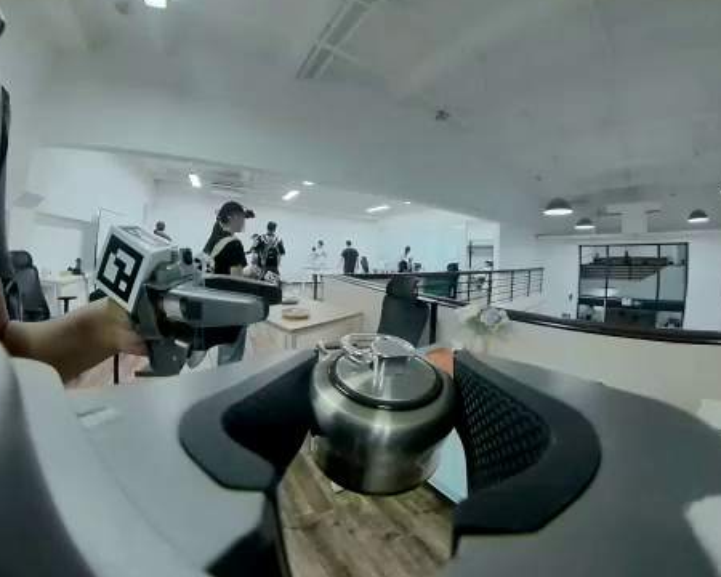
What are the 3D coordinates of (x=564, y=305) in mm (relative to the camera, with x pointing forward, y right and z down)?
(5860, 6034, 799)

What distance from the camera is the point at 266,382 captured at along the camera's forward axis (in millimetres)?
86

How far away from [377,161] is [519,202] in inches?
151.31

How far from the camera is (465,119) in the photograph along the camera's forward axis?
9.499 feet

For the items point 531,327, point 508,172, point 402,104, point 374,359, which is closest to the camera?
point 374,359

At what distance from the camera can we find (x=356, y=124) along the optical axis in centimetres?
264.6

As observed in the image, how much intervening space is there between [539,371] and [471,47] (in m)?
3.158

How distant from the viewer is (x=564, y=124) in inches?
92.85

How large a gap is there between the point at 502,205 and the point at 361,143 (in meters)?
3.360

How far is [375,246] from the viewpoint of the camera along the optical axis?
21.693 ft

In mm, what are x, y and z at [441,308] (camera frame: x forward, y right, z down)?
(1516, 517, 140)

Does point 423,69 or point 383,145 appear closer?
point 423,69

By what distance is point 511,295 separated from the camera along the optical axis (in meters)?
5.532

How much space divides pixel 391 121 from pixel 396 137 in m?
0.246

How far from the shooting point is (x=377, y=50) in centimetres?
183.9

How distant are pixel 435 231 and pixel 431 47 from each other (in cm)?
446.7

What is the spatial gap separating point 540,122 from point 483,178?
1.484 m

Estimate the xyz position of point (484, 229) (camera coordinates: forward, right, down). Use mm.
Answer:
(5415, 3117, -1384)

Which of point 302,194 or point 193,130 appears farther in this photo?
point 302,194

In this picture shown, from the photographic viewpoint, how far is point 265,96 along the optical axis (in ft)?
6.901

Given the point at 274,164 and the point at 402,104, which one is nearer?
the point at 274,164

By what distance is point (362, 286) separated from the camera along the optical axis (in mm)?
2313

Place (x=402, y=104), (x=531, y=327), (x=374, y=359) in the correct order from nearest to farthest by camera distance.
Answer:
(x=374, y=359), (x=531, y=327), (x=402, y=104)
